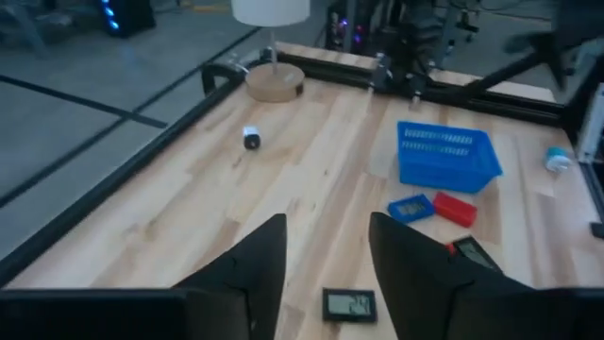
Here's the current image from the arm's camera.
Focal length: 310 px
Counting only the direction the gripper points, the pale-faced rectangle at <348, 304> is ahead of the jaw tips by 188 millimeters.
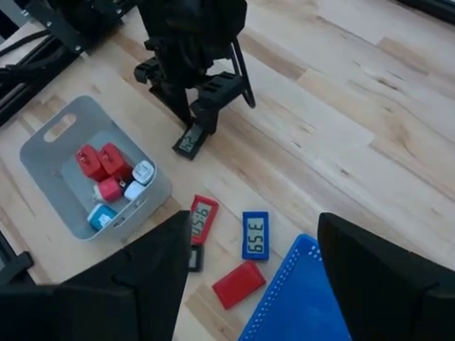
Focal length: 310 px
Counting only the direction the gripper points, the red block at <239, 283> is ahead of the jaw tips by 221 millimeters.
